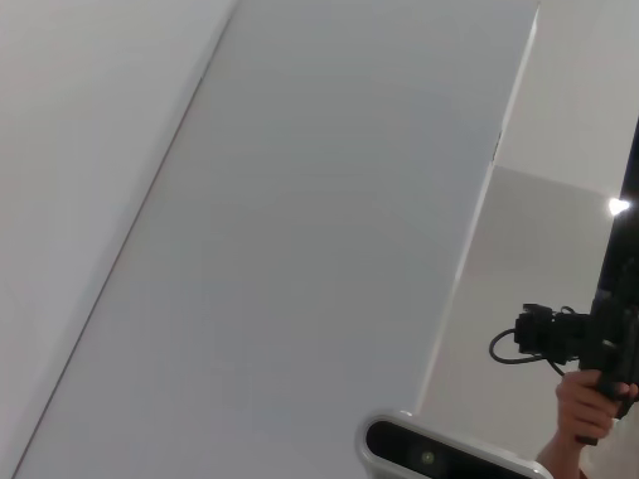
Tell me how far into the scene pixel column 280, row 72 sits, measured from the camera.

999 millimeters

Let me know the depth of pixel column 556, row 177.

1961 millimeters

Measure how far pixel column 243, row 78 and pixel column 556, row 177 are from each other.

1186 millimeters

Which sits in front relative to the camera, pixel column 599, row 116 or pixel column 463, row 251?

pixel column 463, row 251

